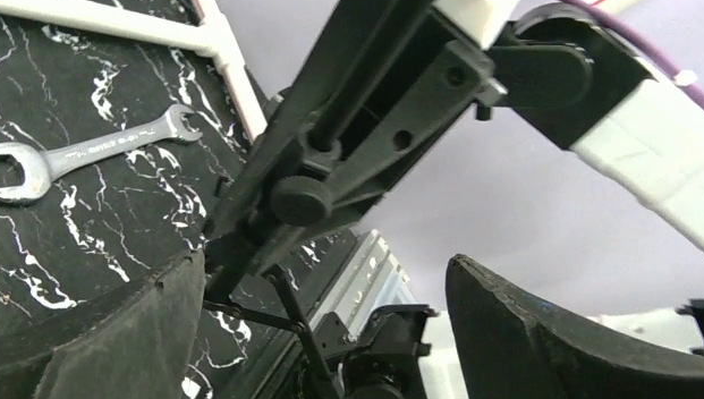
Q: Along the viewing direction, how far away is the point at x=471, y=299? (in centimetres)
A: Estimated at 12.3 cm.
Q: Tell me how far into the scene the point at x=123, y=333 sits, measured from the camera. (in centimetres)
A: Maybe 8.9 cm.
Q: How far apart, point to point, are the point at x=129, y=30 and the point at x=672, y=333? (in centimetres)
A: 52.0 cm
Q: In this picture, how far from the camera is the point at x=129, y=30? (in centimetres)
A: About 46.8 cm from the camera.
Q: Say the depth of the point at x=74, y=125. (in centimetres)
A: Somewhere near 39.6 cm.
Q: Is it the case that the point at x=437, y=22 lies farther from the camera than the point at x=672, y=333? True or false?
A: False.
